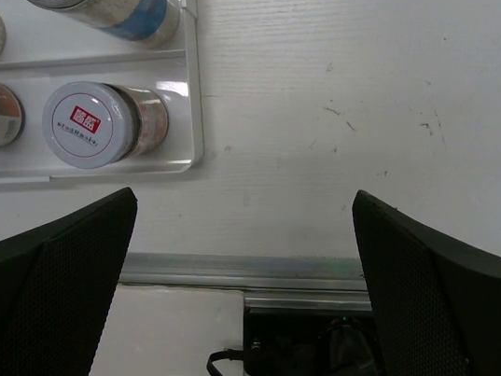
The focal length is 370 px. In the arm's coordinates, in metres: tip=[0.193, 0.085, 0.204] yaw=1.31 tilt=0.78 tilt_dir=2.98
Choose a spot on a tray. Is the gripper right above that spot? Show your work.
Tray: pixel (41, 59)
Going straight down, the gripper lands at: (272, 153)
Offset right in the image ~ -0.220 m
Offset up in the image ~ 0.086 m
Image right, in the arm's axes = (cos(yaw), sin(yaw)) = (cos(1.31), sin(1.31)) = (0.258, 0.966)
Image up, in the arm's axes = (-sin(yaw), cos(yaw)) = (-0.966, 0.258)
Move = offset right * image right + offset up * image up = -0.220 * (0.258, 0.966) + 0.086 * (-0.966, 0.258) = (-0.140, -0.190) m
New position = tip + move = (0.193, 0.085) + (-0.140, -0.190) = (0.053, -0.105) m
Distance to move = sqrt((-0.140)**2 + (-0.190)**2) = 0.236 m
Lined up (within 0.02 m)? 0.236 >= 0.02, so no
